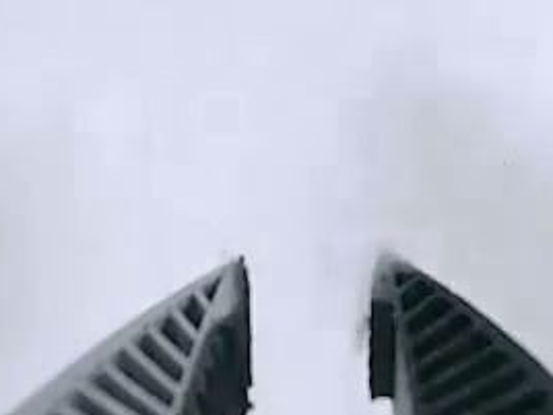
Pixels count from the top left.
Quick one: depth of pixel [203, 67]? Answer in inches. 12 inches
I'd like to know which is nearer the camera: pixel [234, 5] or pixel [306, 267]. Pixel [306, 267]
Can you tell me which is farther away, pixel [488, 50] or pixel [360, 389]? Pixel [488, 50]
Any idea how far pixel [306, 267] is from pixel [203, 67]? Answer in inches. 3 inches
Check: pixel [382, 129] nearer than 7 inches to camera? Yes or no? No
Pixel [58, 211] is how far from the camera? Answer in inches. 11 inches
Can you measure pixel [360, 389] to pixel [488, 50]? Answer in inches. 5 inches
